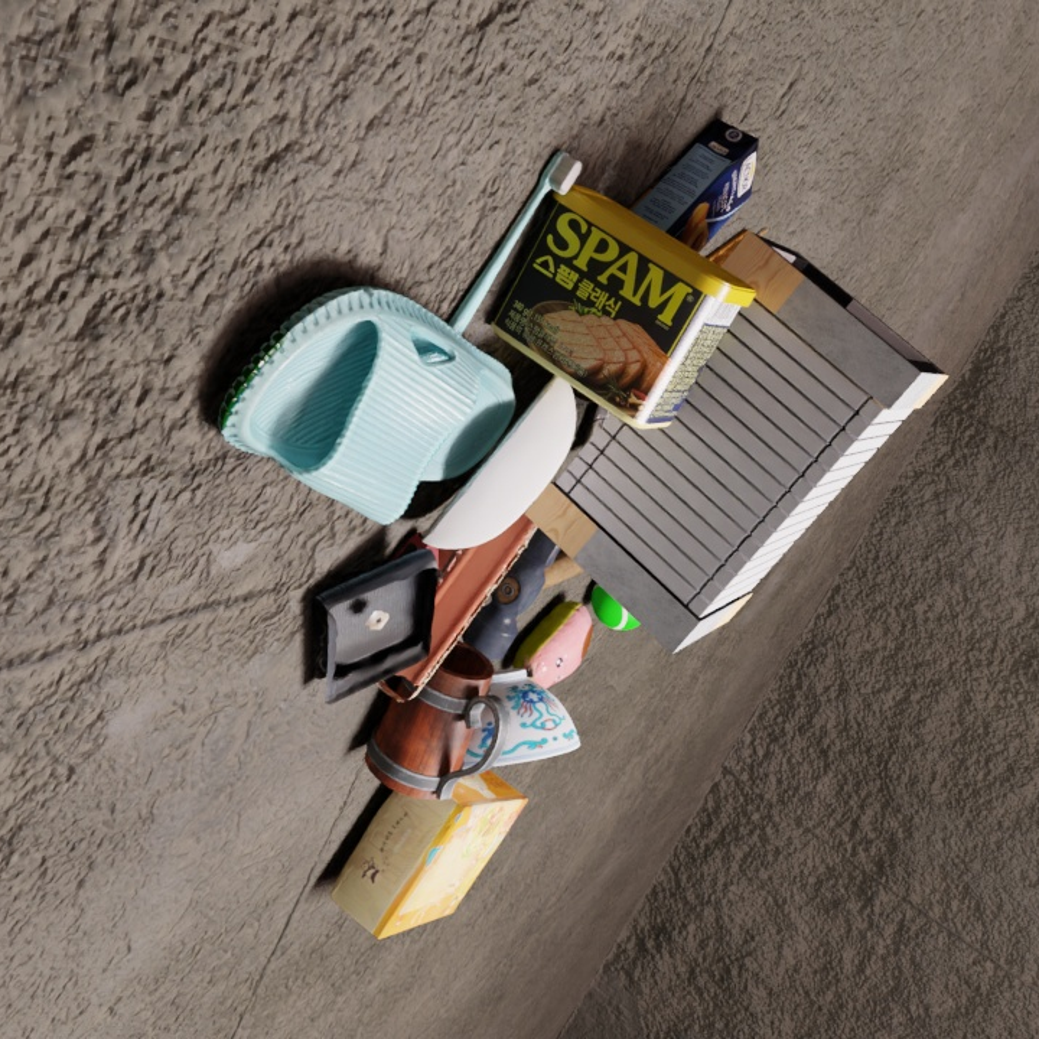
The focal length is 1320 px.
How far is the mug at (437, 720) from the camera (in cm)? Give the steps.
Edges: (372, 773), (494, 667)
True span ≈ 13.0 cm
Span in pixels = √((494 − 372)² + (773 − 667)²) = 162 px
Distance = focal length × true span / span in pixels = 1320 × 13.0 / 162 = 105.9 cm
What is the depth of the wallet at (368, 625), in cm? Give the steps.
Edges: (431, 551), (329, 703)
True span ≈ 12.8 cm
Span in pixels = √((431 − 329)² + (703 − 551)²) = 183 px
Distance = focal length × true span / span in pixels = 1320 × 12.8 / 183 = 92.3 cm
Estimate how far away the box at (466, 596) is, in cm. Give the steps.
Edges: (523, 515), (393, 699)
True span ≈ 17.2 cm
Span in pixels = √((523 − 393)² + (699 − 515)²) = 225 px
Distance = focal length × true span / span in pixels = 1320 × 17.2 / 225 = 100.9 cm
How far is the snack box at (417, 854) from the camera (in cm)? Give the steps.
Edges: (491, 771), (376, 938)
True span ≈ 19.4 cm
Span in pixels = √((491 − 376)² + (938 − 771)²) = 203 px
Distance = focal length × true span / span in pixels = 1320 × 19.4 / 203 = 126.1 cm
